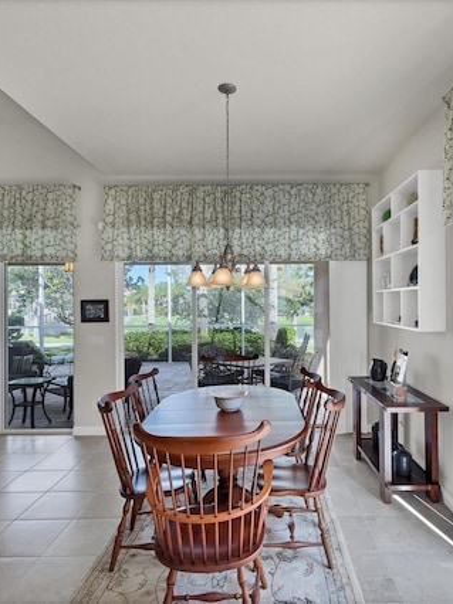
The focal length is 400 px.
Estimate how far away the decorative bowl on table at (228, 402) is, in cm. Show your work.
Endpoints: (213, 395), (246, 395)
Real size ~ 21.1 cm
Size in pixels = 246 - 213 = 33 px
Depth = focal length * real size / size in pixels = 400 * 21.1 / 33 = 255.8 cm
